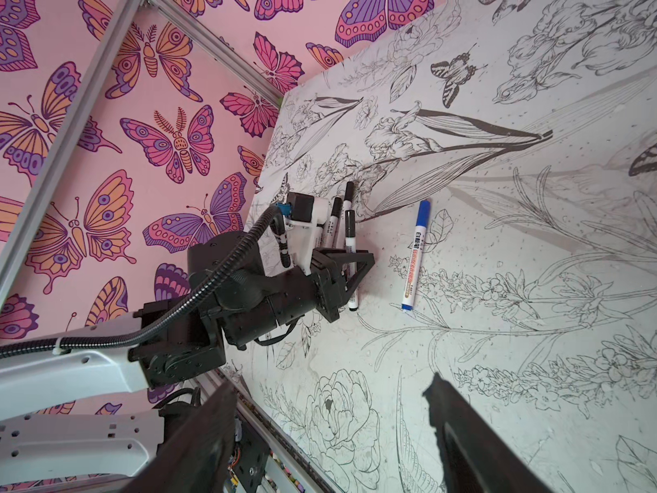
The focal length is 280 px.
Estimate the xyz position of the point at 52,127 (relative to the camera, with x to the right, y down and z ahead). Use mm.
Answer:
(-544, -221, 547)

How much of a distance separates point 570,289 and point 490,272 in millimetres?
66

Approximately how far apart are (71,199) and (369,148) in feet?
2.00

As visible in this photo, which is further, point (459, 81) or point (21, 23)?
point (21, 23)

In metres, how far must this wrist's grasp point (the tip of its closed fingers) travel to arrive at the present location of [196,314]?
0.24

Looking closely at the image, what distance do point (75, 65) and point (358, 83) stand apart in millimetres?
577

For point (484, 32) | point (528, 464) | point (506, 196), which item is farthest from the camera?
point (484, 32)

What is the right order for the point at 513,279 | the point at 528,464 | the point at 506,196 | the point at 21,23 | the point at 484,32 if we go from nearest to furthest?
the point at 528,464 < the point at 513,279 < the point at 506,196 < the point at 484,32 < the point at 21,23

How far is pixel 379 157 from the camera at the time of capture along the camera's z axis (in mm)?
463

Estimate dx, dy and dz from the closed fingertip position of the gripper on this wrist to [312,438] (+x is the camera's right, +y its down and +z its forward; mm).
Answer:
(-23, 207, 306)

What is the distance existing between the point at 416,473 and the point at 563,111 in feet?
1.28

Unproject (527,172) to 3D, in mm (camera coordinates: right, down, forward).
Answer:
(217, -76, 299)

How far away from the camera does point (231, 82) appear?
2.520 feet

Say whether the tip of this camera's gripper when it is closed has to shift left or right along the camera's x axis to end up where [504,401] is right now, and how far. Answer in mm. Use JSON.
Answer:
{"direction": "right", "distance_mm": 164}

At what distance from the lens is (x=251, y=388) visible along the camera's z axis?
0.53 metres

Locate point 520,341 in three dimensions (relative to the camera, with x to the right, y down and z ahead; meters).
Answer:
(0.182, 0.084, 0.263)

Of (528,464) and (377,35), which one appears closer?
(528,464)

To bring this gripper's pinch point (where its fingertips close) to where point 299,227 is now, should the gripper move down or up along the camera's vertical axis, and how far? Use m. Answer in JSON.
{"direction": "up", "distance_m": 0.070}

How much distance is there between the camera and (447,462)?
0.08 metres

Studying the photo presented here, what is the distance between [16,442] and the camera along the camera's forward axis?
10.30 inches

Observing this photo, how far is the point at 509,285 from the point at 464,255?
0.06 metres

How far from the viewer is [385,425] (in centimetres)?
33.2

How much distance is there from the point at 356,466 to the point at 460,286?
9.46 inches

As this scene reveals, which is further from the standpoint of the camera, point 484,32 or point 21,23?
point 21,23

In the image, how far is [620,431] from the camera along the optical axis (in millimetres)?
207

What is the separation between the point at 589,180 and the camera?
25.9 centimetres

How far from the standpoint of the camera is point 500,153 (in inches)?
12.74
